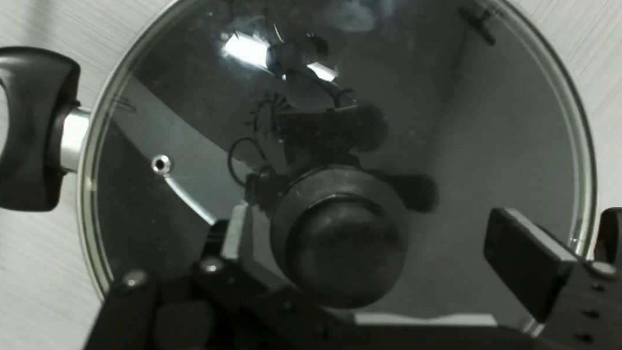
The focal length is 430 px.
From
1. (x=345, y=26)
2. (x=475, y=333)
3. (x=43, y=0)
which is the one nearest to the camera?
(x=475, y=333)

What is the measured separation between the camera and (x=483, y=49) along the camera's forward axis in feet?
0.629

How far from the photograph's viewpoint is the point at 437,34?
188 mm

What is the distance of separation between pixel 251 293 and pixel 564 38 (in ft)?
1.003

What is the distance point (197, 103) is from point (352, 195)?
83 mm

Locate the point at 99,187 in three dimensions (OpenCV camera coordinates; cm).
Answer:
(-10.3, 0.6, 20.3)

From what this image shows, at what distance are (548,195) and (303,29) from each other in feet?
0.445

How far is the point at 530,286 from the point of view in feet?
0.452

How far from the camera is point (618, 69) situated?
12.34 inches

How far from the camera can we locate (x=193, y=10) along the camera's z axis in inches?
7.35

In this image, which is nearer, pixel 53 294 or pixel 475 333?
pixel 475 333

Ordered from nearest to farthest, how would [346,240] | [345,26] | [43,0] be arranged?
[346,240]
[345,26]
[43,0]

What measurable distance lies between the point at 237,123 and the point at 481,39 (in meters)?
0.114

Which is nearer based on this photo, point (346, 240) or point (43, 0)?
point (346, 240)

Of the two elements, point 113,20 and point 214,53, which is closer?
point 214,53

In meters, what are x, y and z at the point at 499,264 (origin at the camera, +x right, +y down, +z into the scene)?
(0.067, 0.032, 0.156)

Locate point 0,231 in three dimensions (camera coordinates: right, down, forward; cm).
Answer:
(-24.3, 4.4, 32.2)

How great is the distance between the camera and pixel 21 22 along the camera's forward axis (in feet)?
0.949

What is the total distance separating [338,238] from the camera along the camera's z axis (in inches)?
6.46

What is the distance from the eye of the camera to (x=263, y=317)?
0.088 m

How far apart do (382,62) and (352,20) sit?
0.89 inches

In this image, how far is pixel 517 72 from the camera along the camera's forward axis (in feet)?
0.640

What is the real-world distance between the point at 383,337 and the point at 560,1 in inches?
11.97
